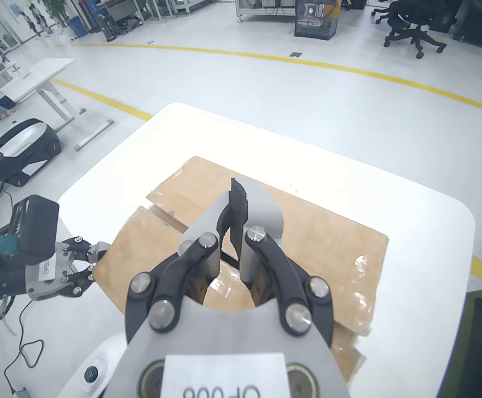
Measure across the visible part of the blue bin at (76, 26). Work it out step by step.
Physical size ≈ 47.1 cm
Endpoints: (71, 17), (83, 36)
Apparent size = √((83 − 71)² + (36 − 17)²) = 22 px
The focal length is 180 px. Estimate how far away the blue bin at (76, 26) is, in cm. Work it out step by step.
Distance from the camera = focal length × physical size ÷ apparent size = 180 × 47.1 ÷ 22 = 385.4 cm
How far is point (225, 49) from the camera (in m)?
2.37
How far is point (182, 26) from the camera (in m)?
3.24
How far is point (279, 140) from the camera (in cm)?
53.4
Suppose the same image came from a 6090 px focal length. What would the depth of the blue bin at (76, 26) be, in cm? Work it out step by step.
Distance from the camera = focal length × physical size ÷ apparent size = 6090 × 47.1 ÷ 22 = 13038.1 cm
